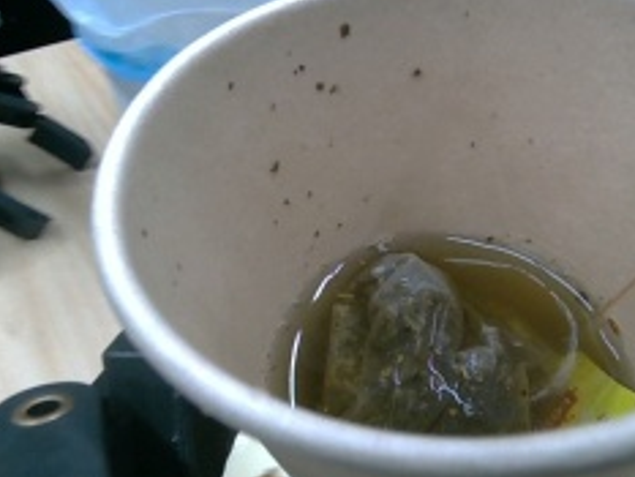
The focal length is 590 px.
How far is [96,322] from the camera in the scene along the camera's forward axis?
1.119ft

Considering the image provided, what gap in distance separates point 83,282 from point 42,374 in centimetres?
6.2

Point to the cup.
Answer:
(481, 246)

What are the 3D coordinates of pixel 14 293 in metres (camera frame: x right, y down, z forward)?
(-0.171, 0.031, 0.360)

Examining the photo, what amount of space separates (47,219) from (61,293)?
0.049m

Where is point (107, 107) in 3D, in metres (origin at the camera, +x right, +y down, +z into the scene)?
(-0.166, -0.105, 0.496)

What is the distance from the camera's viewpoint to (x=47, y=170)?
1.437 ft

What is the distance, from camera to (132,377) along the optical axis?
0.073 meters

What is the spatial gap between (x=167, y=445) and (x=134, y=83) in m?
0.263

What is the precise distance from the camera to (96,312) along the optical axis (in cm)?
34.6

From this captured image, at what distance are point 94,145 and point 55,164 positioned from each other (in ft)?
0.100

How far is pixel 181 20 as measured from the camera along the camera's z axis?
260 millimetres

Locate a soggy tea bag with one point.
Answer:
(412, 344)

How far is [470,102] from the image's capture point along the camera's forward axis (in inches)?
4.00

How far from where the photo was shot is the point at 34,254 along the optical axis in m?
0.381

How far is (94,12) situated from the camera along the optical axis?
27.9 centimetres
